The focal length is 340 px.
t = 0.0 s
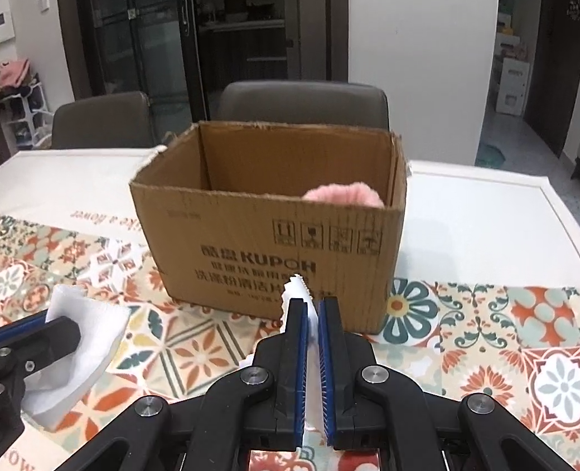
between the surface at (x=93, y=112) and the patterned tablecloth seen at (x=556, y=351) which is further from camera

the surface at (x=93, y=112)

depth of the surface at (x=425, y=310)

33.4 cm

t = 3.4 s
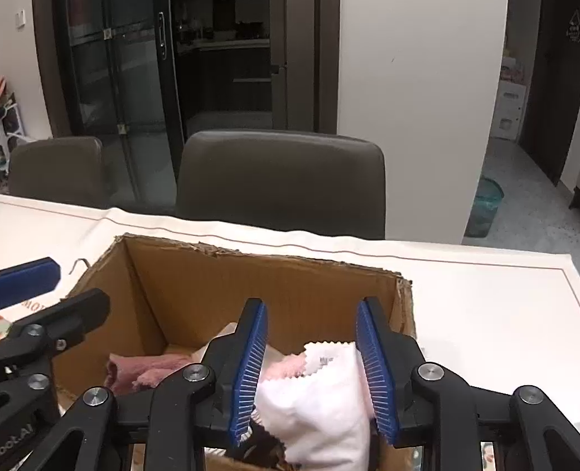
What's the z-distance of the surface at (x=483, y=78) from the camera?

97.2 cm

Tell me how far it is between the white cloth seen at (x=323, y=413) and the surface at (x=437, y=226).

133.7 cm

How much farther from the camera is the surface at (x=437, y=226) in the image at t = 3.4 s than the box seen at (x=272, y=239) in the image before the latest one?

110.7 cm

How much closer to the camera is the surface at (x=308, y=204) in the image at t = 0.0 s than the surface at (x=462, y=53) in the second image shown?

70.8 cm

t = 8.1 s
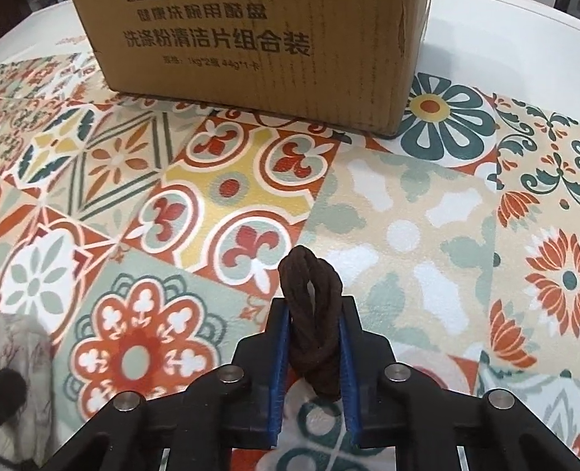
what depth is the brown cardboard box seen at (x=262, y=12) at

13.7 cm

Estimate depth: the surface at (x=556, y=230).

14.0 cm

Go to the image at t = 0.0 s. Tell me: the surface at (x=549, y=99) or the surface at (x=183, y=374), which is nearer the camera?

the surface at (x=183, y=374)

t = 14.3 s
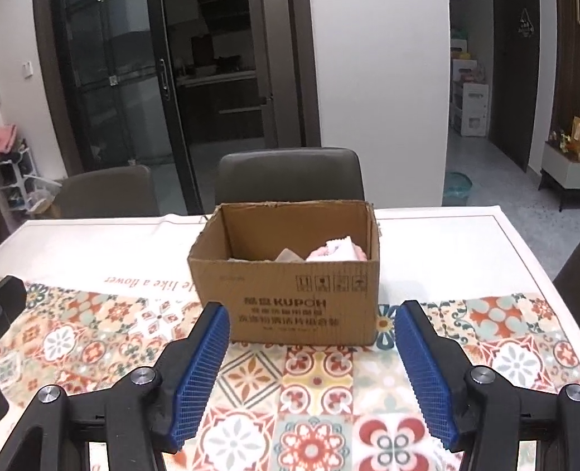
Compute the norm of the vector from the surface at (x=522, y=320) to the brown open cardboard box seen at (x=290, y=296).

35.5 cm

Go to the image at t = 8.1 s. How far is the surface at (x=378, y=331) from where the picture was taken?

13.0 cm

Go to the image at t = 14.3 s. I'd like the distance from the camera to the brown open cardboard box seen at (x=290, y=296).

40.6 cm

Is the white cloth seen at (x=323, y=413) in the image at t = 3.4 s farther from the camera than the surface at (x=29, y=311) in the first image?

no

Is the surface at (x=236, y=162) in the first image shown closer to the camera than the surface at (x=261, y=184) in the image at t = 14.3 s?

yes

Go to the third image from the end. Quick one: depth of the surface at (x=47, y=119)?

147.3 cm

